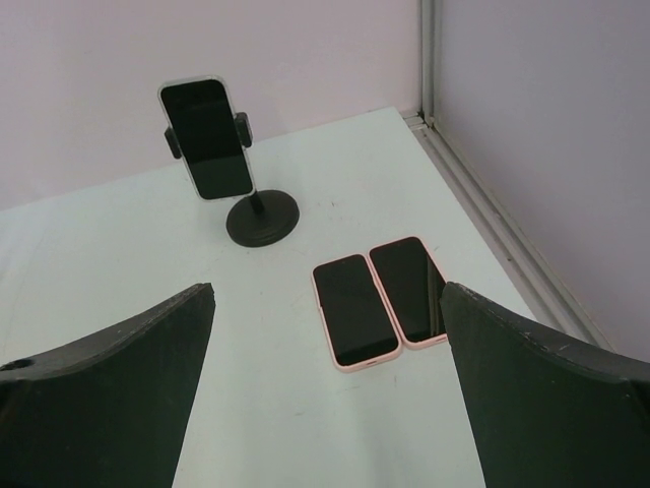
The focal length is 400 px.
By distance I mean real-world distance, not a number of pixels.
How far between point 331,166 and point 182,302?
1.850 feet

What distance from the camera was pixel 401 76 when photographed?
0.723m

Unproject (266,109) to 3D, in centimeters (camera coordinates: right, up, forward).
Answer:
(-11.5, 25.1, 72.2)

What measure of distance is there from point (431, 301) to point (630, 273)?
19.8cm

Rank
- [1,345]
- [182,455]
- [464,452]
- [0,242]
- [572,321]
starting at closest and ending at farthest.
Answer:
[464,452], [182,455], [572,321], [1,345], [0,242]

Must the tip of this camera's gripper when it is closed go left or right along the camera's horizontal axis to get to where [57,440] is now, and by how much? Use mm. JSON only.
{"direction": "left", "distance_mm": 45}

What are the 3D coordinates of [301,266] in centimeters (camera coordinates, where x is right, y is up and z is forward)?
(-3.8, -2.6, 52.7)

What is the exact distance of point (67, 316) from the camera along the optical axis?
53.9 centimetres

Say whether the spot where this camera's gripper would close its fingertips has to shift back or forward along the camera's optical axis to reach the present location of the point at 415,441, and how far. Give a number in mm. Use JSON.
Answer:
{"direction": "forward", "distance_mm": 212}

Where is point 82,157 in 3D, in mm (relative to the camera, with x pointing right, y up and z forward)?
(-453, 165, 722)

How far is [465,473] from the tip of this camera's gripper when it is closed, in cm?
28.7

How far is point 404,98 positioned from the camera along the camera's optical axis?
75.4cm

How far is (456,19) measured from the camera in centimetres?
59.9

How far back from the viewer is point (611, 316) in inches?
16.87

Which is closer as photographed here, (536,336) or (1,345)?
(536,336)

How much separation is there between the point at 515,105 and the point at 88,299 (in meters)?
0.635

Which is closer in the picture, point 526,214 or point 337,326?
point 337,326

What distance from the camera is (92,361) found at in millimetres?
79

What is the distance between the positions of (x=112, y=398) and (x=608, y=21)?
0.458m

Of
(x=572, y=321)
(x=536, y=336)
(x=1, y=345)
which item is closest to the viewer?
(x=536, y=336)

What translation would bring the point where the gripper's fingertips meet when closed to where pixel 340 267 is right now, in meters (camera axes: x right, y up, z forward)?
(0.015, -0.009, 0.352)

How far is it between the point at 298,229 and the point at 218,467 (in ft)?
1.032

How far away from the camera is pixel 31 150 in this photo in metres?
0.697

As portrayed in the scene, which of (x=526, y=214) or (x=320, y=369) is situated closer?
(x=320, y=369)

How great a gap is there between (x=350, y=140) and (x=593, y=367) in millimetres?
667

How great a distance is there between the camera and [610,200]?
0.394 meters

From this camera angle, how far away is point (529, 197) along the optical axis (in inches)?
20.73
